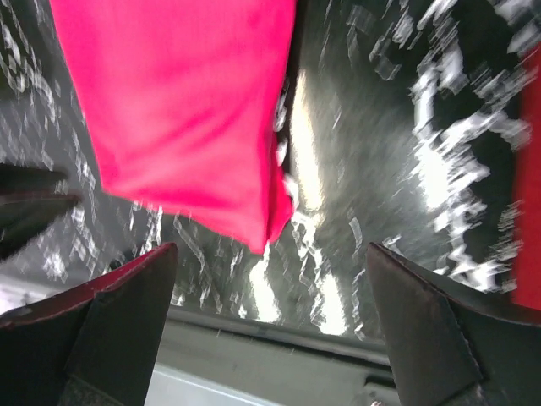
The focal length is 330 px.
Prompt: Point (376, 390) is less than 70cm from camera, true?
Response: yes

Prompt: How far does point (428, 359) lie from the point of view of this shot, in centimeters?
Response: 9.2cm or so.

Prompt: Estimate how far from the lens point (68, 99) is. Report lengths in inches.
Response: Approximately 14.1in.

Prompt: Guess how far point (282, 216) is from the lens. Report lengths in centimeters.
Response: Roughly 29.6cm.

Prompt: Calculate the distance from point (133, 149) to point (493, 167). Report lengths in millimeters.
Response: Around 297mm.

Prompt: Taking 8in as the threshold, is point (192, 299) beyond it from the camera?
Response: yes

